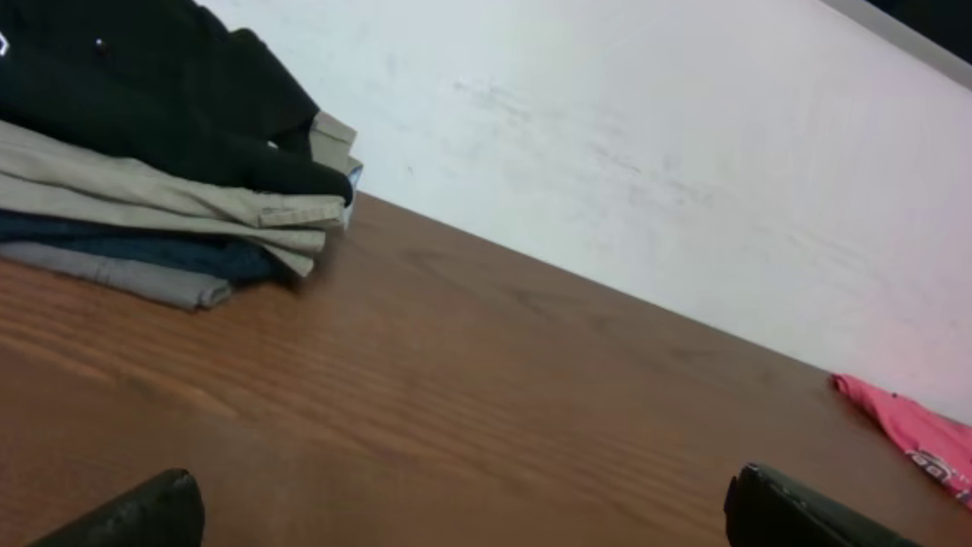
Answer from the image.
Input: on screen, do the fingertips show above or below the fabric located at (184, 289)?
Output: below
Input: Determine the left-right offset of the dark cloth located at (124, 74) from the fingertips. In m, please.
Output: left: 0.206
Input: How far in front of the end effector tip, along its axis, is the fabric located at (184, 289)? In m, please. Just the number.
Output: 0.233
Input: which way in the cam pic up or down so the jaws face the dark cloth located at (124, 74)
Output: up
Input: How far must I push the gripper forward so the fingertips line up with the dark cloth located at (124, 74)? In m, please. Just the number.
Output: 0.286
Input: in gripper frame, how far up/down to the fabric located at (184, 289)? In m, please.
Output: down: 0.071
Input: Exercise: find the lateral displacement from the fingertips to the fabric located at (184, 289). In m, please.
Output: left: 0.170
